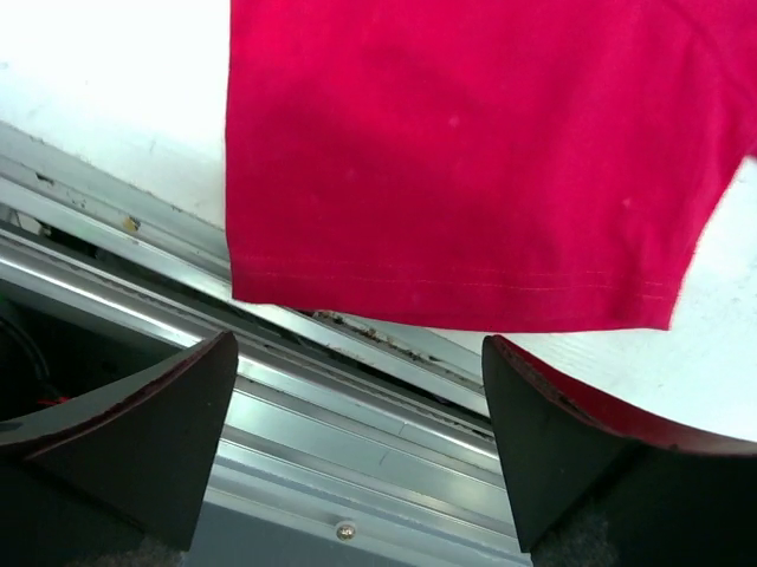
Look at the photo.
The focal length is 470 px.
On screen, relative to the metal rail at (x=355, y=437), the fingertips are higher.
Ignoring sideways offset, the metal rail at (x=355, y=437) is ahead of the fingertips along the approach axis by 0.3 inches.
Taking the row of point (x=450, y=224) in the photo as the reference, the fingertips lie below it.
